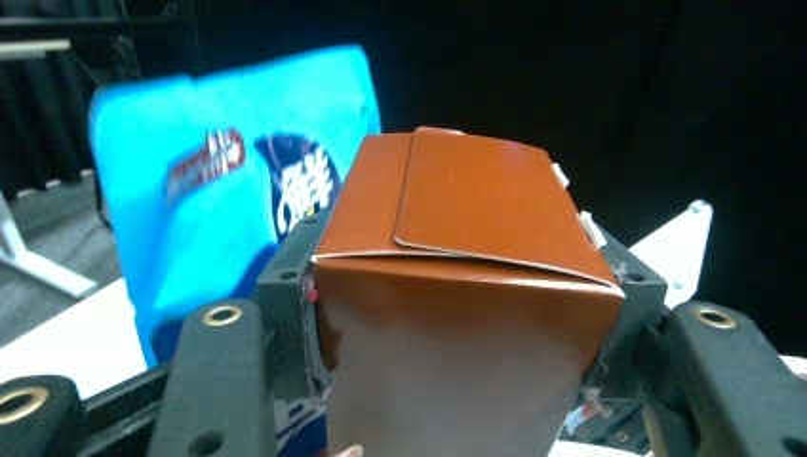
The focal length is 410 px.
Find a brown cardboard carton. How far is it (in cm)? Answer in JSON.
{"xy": [472, 294], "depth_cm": 7.2}
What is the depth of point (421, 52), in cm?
105.3
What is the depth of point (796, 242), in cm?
90.0
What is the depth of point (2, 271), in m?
1.349
